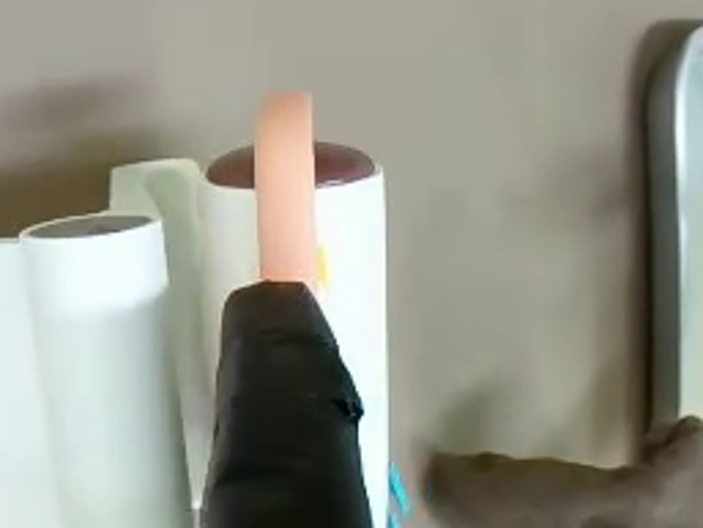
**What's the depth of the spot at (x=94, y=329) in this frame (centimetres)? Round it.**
Maybe 16 centimetres.

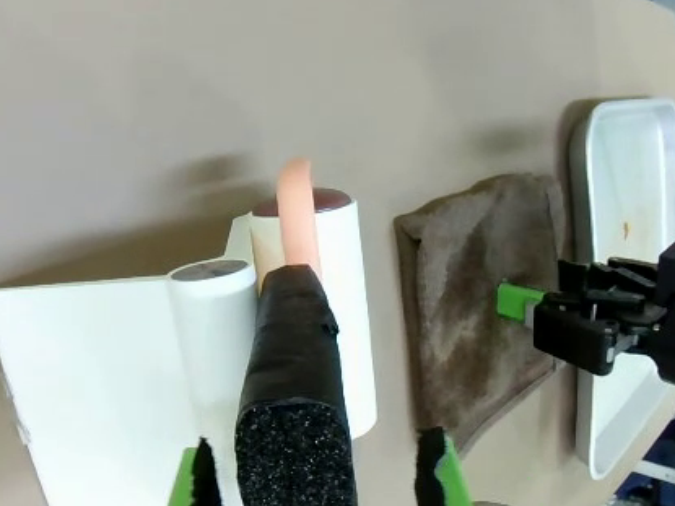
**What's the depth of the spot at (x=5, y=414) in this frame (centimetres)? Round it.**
Maybe 20 centimetres.

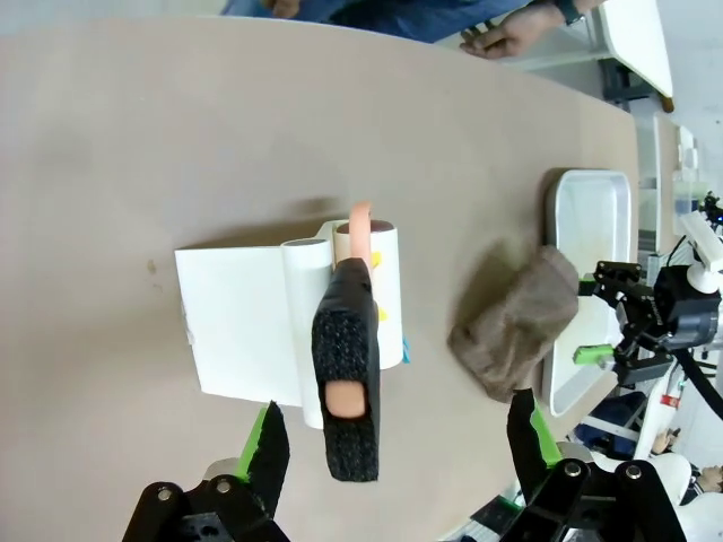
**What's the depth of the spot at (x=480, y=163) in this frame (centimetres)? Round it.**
Maybe 41 centimetres.

